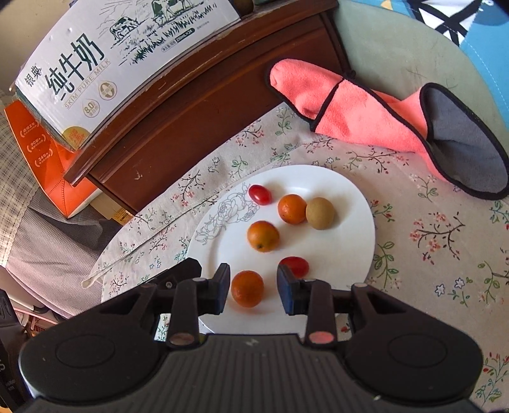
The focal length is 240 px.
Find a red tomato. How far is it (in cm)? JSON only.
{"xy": [297, 264], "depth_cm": 19.4}
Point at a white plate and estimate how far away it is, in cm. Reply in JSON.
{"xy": [338, 254], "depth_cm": 19.3}
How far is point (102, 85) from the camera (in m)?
0.268
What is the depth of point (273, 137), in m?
0.321
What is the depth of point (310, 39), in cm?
26.5
